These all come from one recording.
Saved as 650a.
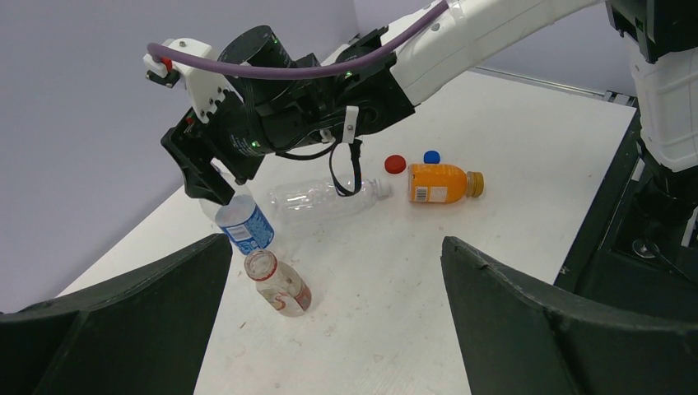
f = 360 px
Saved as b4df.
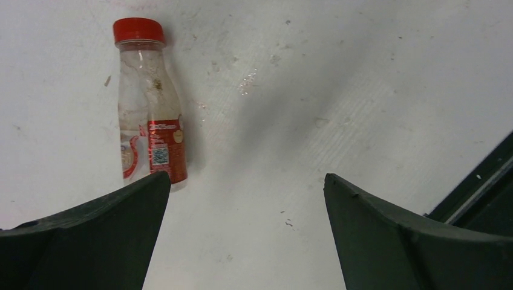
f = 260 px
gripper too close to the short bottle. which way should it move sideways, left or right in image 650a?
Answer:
right
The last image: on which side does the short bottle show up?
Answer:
left
